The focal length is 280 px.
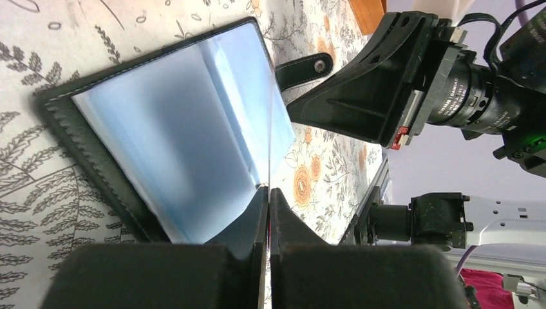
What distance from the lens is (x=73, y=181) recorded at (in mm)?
98

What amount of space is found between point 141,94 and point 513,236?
0.486 meters

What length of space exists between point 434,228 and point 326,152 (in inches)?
9.00

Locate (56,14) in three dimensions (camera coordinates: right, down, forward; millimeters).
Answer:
(-76, -50, 96)

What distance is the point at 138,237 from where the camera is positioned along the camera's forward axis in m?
0.116

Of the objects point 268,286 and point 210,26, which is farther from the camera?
point 210,26

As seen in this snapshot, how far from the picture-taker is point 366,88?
0.220 m

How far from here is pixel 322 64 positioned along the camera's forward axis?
0.754 feet

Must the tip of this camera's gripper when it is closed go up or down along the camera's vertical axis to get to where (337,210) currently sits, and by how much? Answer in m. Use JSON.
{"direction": "down", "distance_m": 0.050}

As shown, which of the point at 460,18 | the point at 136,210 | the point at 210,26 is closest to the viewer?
the point at 136,210

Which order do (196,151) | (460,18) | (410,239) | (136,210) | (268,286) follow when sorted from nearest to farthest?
1. (268,286)
2. (136,210)
3. (196,151)
4. (460,18)
5. (410,239)

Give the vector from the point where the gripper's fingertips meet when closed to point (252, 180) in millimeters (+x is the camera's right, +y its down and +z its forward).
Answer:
(-12, -4, 28)

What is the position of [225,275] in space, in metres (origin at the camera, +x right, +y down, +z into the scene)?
(-0.006, 0.015, 0.034)

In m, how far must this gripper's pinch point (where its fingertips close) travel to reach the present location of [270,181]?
0.049

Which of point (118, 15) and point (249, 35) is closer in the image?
point (118, 15)

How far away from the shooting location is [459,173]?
695 mm

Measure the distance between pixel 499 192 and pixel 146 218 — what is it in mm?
811

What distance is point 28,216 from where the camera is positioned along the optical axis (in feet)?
0.283

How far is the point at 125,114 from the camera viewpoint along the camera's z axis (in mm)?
111

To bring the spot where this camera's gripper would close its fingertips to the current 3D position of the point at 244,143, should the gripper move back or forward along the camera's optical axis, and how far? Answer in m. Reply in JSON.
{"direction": "forward", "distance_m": 0.022}

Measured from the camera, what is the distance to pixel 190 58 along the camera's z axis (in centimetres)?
14.0

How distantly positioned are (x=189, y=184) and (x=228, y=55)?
0.079m

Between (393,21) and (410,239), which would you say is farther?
(410,239)

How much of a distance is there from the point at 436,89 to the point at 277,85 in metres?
0.117

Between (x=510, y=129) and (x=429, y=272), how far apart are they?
0.290 meters

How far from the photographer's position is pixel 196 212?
13.9 centimetres

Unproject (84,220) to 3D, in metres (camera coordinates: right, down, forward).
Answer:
(-0.069, 0.023, 0.100)
